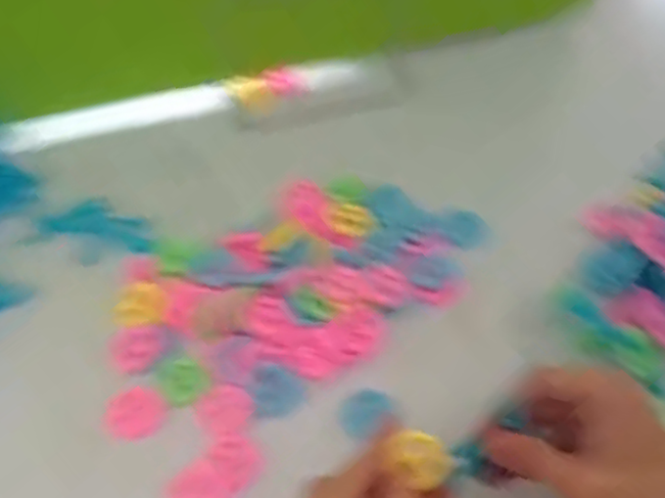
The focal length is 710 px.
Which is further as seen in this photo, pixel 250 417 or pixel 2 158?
pixel 2 158

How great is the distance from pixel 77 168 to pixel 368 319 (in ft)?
0.777

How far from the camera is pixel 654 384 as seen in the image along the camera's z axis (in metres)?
0.420

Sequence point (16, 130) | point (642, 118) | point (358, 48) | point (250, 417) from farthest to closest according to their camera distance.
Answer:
1. point (358, 48)
2. point (642, 118)
3. point (16, 130)
4. point (250, 417)

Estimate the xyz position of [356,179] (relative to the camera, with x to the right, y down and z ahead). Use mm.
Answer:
(17, -49, 504)

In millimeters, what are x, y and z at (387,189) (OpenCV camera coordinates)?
(39, -42, 502)

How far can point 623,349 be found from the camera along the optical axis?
42.3 centimetres

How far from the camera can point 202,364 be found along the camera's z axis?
42.1cm

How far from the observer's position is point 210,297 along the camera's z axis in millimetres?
440

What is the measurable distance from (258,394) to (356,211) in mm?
146

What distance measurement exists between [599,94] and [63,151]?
0.443 meters

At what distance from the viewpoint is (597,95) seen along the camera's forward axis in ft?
2.031

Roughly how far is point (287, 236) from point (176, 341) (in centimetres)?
10.0

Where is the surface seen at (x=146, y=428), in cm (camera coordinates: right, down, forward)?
(-10.7, 10.3, 40.7)

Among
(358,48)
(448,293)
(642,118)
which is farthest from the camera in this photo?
(358,48)

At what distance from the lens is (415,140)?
522 millimetres

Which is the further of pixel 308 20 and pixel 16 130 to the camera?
pixel 308 20

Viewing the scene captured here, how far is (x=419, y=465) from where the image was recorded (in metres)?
0.346

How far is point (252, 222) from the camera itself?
477mm

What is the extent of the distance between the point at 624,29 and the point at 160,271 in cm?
48.2

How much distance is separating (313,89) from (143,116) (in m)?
0.132

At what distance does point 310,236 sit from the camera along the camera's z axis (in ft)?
1.542

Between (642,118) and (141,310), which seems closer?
(141,310)
